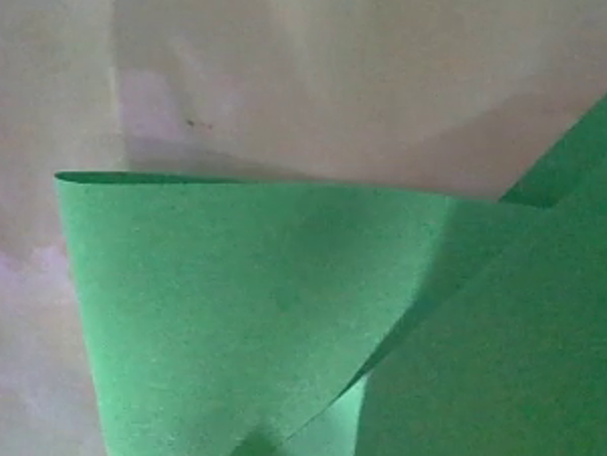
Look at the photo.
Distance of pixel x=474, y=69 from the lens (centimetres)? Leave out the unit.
6.8
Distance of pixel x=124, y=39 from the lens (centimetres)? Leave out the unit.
10.0
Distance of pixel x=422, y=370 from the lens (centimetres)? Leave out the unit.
7.9
